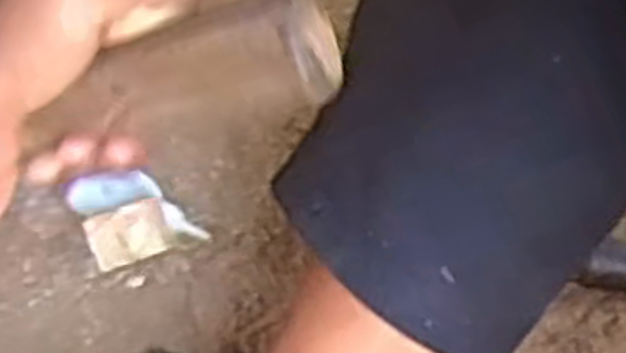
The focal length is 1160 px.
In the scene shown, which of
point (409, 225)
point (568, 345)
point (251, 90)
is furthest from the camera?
point (568, 345)

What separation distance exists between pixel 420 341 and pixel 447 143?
7.1 cm

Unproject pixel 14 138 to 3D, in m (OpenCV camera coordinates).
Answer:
(-0.104, -0.013, 0.400)

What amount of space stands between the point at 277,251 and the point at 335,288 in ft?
0.670

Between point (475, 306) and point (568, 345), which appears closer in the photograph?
point (475, 306)

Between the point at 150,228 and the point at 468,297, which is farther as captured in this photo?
the point at 150,228

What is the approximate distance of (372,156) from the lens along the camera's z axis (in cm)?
41.8

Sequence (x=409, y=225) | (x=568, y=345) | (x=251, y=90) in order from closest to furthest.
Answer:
(x=251, y=90) < (x=409, y=225) < (x=568, y=345)

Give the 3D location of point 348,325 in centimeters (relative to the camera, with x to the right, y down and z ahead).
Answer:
(1.3, 5.4, 42.0)

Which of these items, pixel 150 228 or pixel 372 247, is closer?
pixel 372 247

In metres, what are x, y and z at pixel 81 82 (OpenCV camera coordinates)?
(-0.078, -0.032, 0.390)

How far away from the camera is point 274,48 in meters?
0.357

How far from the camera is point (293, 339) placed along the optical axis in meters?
0.432

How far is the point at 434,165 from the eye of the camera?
1.343ft

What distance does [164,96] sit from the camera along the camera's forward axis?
0.379m

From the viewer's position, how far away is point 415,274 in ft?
1.340

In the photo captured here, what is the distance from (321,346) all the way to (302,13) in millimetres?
130

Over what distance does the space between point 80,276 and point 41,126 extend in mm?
236

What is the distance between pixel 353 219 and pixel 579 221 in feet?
0.262

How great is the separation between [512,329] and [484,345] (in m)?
0.012

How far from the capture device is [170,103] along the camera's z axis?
37.9 centimetres

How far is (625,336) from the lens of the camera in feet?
1.914

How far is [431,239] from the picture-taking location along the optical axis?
16.04 inches
